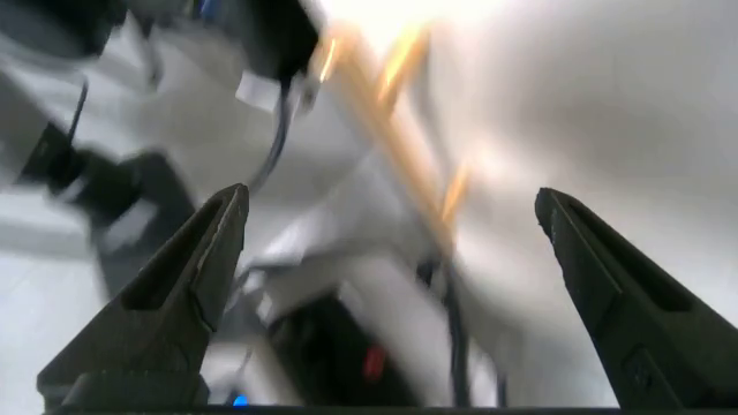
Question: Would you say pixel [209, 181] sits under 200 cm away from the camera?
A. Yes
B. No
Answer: A

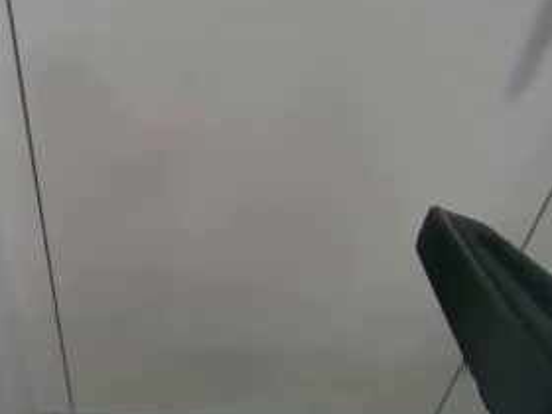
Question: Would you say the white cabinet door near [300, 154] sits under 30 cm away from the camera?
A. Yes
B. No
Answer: B

